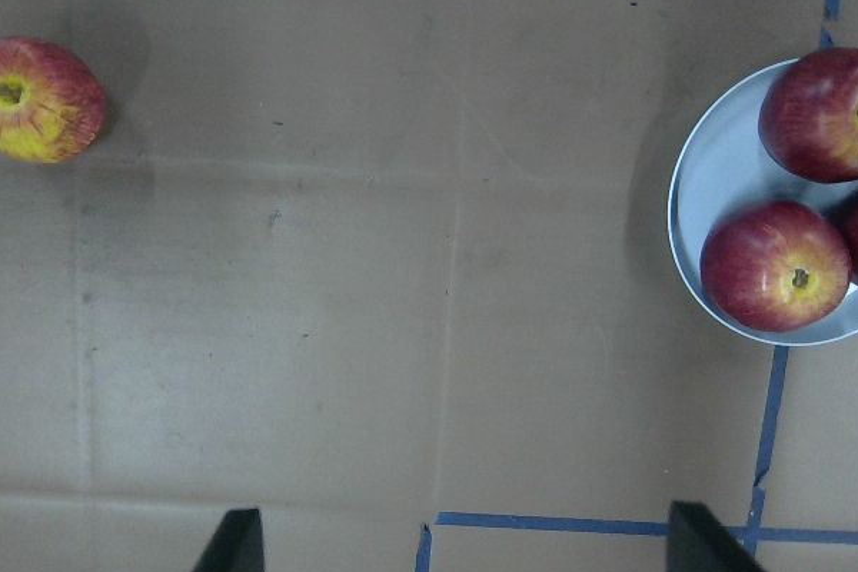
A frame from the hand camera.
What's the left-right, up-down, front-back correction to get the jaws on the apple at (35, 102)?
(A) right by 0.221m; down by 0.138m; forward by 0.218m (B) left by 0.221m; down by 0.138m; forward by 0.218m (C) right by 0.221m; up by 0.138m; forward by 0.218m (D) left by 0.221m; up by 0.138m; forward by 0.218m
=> (D) left by 0.221m; up by 0.138m; forward by 0.218m
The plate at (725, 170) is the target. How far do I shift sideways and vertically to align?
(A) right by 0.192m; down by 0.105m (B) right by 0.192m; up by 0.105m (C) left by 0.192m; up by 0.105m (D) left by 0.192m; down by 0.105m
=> (B) right by 0.192m; up by 0.105m
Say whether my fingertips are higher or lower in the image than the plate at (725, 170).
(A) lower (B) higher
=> (A) lower
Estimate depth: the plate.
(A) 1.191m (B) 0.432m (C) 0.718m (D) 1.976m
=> (B) 0.432m
